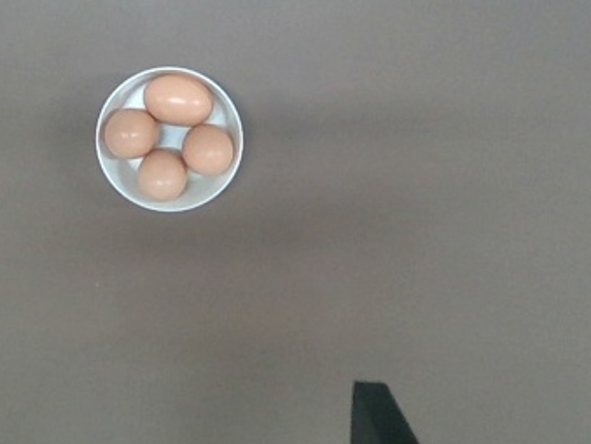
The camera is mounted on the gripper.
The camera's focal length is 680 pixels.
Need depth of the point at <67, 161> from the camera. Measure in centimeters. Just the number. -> 57.6
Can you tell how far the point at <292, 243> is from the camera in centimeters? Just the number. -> 62.6
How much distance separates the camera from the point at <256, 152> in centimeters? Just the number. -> 59.4
